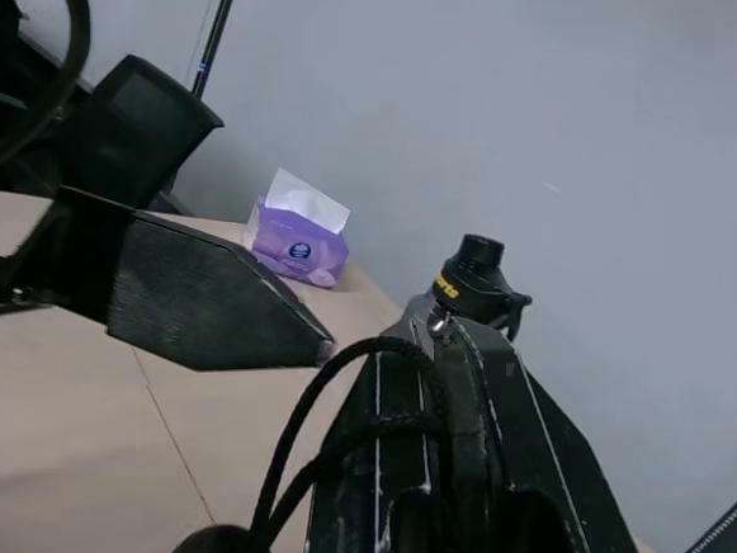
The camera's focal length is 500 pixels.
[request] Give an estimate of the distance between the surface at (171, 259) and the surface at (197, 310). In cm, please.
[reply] 1.3 cm
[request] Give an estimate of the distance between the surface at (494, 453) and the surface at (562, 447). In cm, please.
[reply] 0.9 cm
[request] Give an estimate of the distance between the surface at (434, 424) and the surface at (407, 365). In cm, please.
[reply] 1.3 cm
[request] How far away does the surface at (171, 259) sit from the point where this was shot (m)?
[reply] 0.112 m
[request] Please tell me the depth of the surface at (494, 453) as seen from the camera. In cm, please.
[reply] 6.0 cm
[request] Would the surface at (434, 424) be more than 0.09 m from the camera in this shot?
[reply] no
